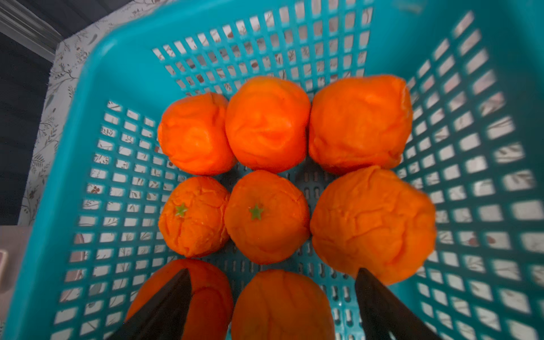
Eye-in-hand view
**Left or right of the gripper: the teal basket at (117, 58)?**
Going by the photo, left.

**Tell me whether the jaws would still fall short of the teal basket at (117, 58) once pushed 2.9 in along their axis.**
yep

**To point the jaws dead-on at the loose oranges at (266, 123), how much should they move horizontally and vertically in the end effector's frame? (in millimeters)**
It's 4 mm left and 56 mm up.

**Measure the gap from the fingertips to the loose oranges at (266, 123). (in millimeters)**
About 86 mm from the loose oranges at (266, 123).

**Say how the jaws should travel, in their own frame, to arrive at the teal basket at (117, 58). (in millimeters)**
You'd move 115 mm left, 93 mm up and 99 mm forward.

